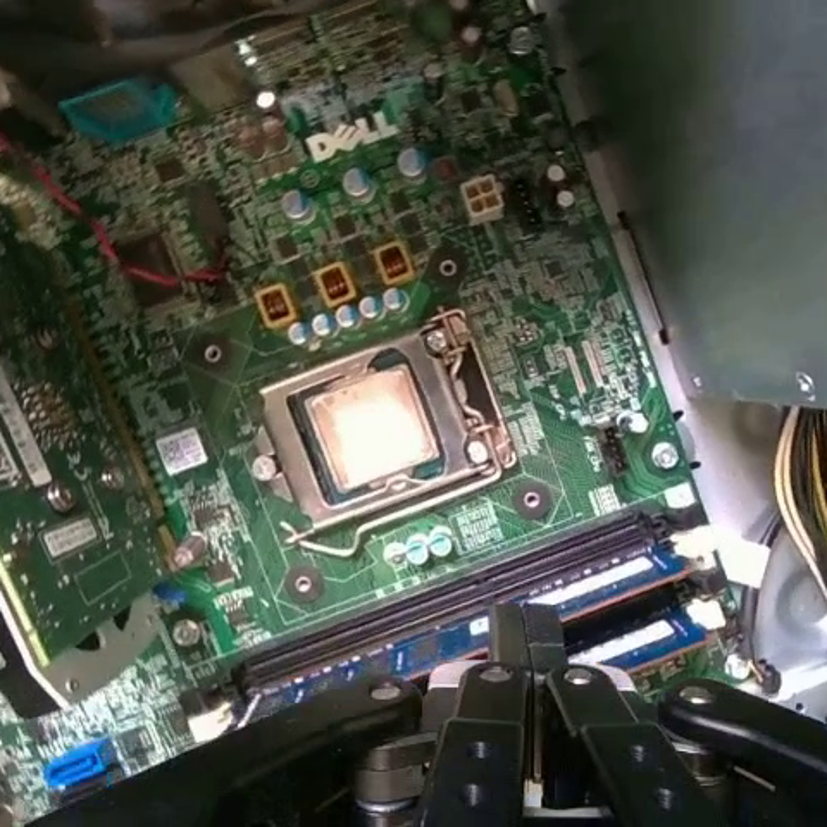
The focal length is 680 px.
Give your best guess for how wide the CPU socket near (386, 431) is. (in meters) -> 0.068 m wide.
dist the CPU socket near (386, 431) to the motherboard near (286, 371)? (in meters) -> Best guess: 0.035 m.
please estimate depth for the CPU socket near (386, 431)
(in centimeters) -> Around 20.3 cm.
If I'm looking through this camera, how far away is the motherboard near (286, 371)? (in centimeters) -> Approximately 20.4 cm.
